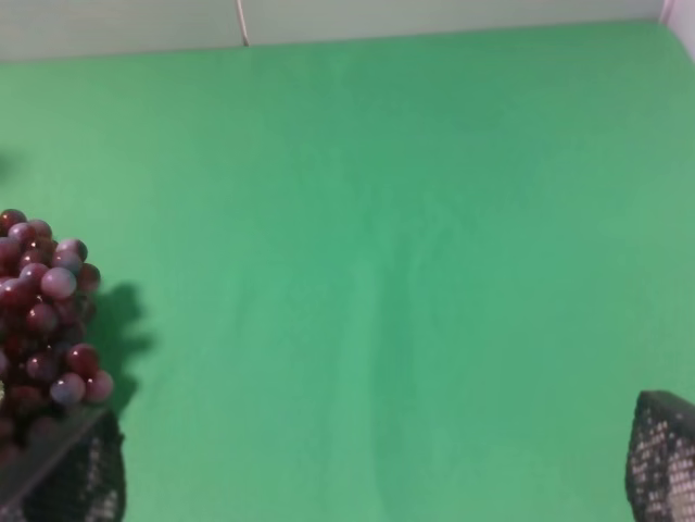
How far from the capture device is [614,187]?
1.600 ft

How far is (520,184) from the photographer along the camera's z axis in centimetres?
49.5

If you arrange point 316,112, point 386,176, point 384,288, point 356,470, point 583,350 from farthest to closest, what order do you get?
point 316,112 > point 386,176 > point 384,288 > point 583,350 > point 356,470

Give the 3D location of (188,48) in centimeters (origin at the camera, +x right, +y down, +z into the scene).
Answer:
(-15.0, -20.6, 63.0)

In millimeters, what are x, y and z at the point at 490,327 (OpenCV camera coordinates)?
(91, 40, 412)

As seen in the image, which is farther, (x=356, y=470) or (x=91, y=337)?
(x=91, y=337)

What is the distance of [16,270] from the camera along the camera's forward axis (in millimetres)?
404

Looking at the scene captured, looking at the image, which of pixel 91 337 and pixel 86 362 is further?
pixel 91 337

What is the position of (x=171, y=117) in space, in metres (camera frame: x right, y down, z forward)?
(-0.151, -0.127, 0.569)

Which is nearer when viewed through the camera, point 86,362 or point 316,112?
point 86,362

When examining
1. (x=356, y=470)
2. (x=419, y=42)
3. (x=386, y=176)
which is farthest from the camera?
(x=419, y=42)

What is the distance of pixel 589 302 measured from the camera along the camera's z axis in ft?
1.382

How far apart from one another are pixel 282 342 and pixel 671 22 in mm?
486

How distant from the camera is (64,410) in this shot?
1.208ft

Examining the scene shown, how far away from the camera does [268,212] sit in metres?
0.489

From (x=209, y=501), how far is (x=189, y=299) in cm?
13.9

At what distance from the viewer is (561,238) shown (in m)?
0.457

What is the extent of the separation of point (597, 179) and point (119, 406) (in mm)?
369

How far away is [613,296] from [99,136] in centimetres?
42.2

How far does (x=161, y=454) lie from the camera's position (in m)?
0.367

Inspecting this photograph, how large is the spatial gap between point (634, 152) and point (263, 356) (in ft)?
1.075

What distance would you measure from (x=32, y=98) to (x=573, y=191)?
18.68 inches

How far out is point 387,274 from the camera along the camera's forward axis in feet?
1.455
